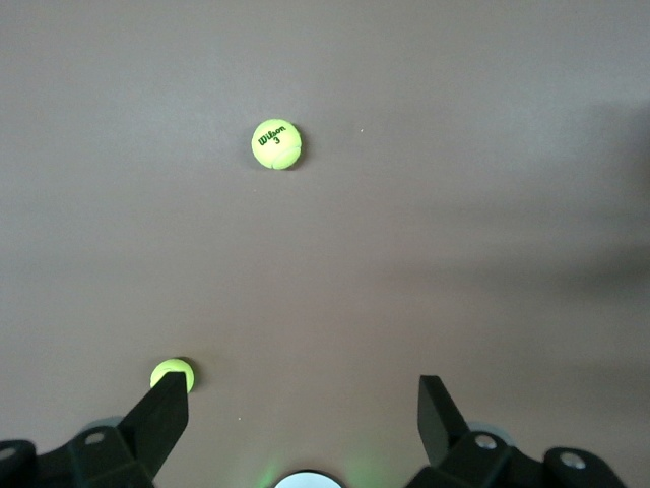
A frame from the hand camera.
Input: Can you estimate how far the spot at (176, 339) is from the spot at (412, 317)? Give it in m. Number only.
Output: 0.398
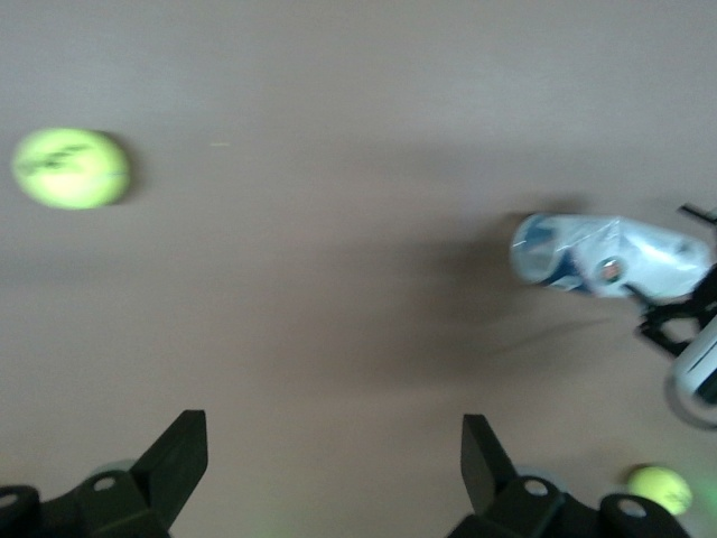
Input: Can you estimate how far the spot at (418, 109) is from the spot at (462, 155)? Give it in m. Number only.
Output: 0.068
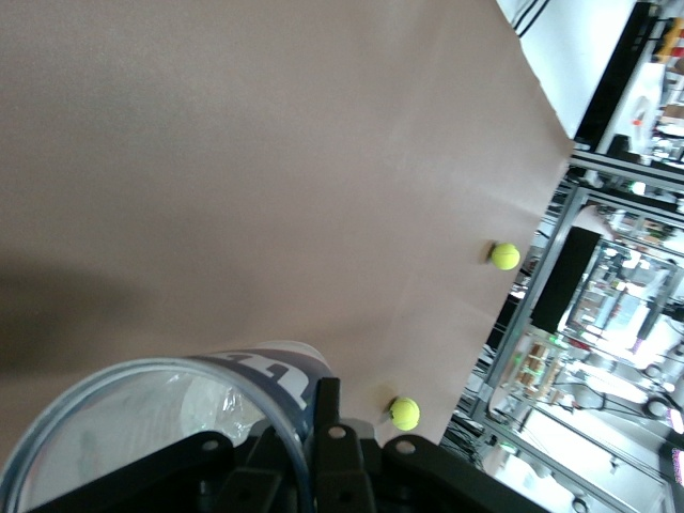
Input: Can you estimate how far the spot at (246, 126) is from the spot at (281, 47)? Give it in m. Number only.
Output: 0.072
